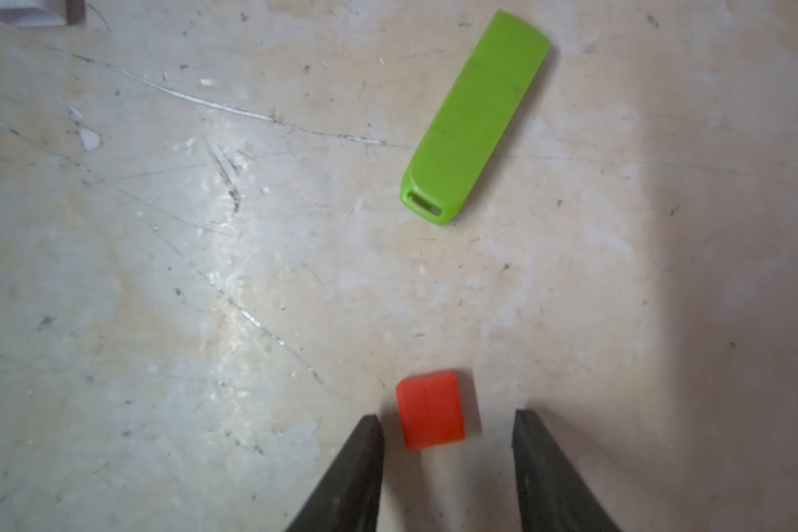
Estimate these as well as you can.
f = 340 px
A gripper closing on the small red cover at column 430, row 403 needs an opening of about 17 millimeters.
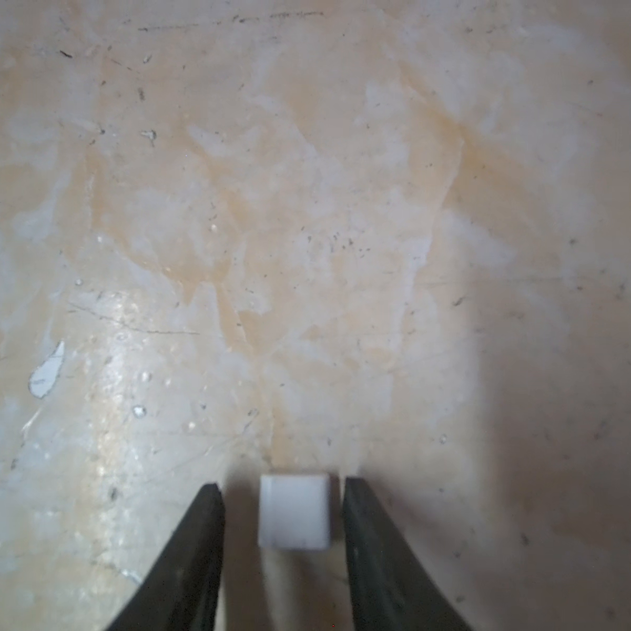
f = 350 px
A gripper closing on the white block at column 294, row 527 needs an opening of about 19 millimeters.
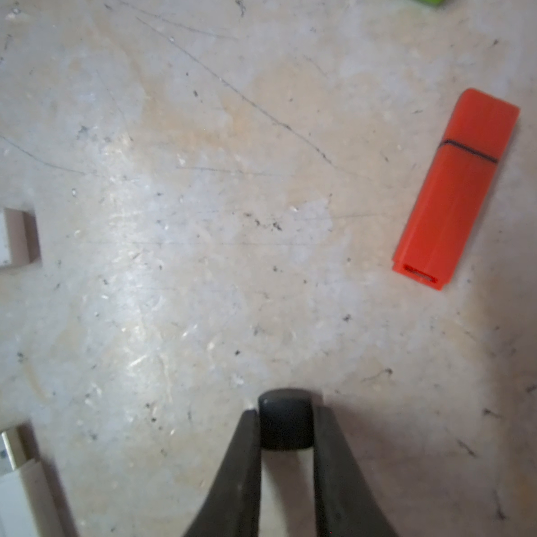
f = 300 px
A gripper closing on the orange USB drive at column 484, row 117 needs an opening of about 18 millimeters.
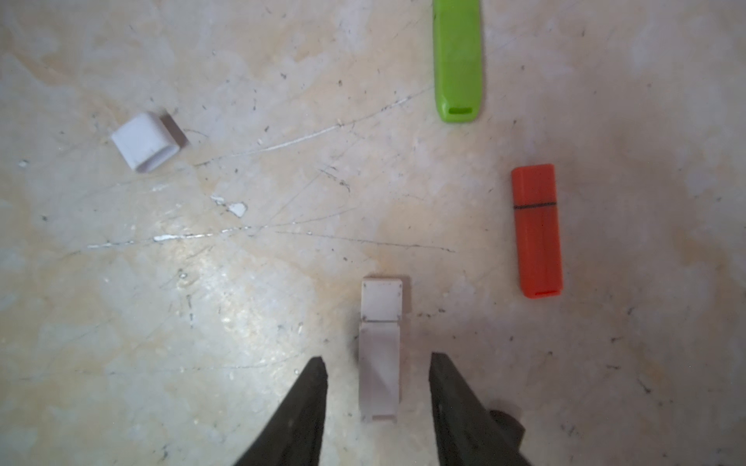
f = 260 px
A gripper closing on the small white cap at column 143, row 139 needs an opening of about 20 millimeters.
